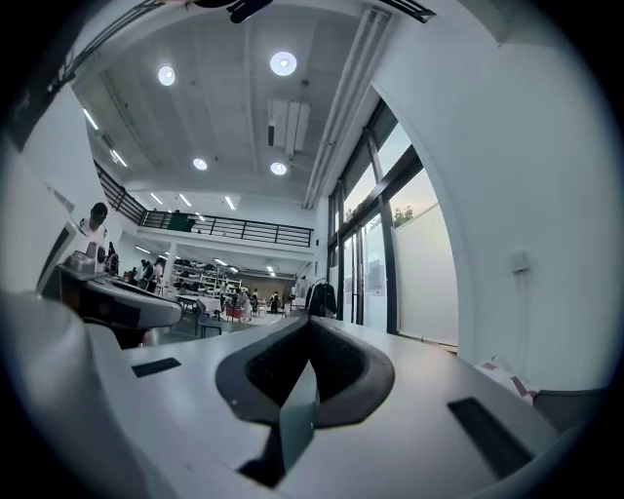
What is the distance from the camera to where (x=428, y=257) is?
1.20m

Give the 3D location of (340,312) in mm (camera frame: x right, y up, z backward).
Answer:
(657, -1397, -2940)

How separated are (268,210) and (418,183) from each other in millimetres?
5482

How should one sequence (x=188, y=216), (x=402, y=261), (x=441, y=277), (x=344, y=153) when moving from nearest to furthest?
(x=441, y=277) < (x=402, y=261) < (x=344, y=153) < (x=188, y=216)

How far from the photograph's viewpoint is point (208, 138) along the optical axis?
13.318ft

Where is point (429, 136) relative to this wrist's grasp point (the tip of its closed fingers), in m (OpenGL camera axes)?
(0.992, 0.957, -0.736)

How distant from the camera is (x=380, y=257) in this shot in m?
1.92

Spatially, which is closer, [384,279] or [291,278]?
[384,279]

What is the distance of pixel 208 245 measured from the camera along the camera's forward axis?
4.74 metres

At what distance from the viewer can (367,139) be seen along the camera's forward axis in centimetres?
251.2

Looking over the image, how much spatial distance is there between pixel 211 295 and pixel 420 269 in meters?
5.79

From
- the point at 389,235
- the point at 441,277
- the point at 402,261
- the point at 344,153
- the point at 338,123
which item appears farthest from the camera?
the point at 344,153

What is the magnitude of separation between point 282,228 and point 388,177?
4433 mm

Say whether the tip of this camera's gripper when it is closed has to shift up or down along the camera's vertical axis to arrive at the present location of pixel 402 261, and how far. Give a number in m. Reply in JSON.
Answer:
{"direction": "down", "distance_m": 0.123}

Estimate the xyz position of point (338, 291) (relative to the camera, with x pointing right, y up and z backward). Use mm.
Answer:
(635, -993, -3115)

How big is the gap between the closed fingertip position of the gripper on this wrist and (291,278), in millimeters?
6675

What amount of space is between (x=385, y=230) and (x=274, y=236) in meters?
4.37

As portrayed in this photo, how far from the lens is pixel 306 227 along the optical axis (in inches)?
230.95

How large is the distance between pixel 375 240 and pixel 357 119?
106.50 inches

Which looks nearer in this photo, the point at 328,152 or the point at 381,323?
the point at 381,323

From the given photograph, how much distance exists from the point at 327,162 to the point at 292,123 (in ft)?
4.88

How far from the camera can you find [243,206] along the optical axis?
19.231 feet

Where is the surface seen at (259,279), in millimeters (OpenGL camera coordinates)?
(-2230, -1461, -6325)

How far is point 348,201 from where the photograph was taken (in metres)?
3.52

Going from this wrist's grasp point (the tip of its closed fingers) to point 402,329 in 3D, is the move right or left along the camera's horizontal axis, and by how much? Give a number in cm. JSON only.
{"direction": "right", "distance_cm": 102.4}

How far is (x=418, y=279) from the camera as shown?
128.1 cm

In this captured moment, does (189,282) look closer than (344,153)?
No
